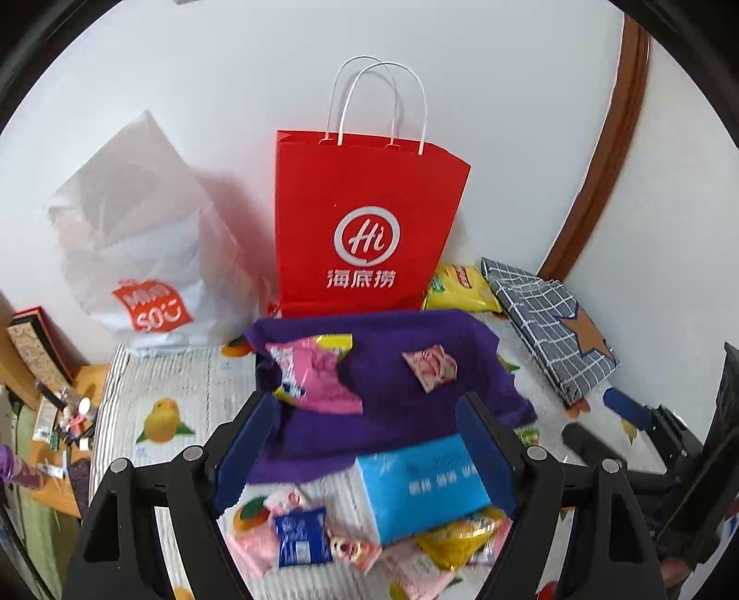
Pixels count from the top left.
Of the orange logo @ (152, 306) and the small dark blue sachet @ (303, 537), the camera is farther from the orange logo.
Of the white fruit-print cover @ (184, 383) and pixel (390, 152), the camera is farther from the white fruit-print cover @ (184, 383).
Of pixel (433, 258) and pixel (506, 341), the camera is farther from pixel (506, 341).
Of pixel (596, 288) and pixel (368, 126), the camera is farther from pixel (596, 288).
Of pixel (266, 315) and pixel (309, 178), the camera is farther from pixel (266, 315).
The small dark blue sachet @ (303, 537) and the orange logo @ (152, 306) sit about 0.31 m from each other.
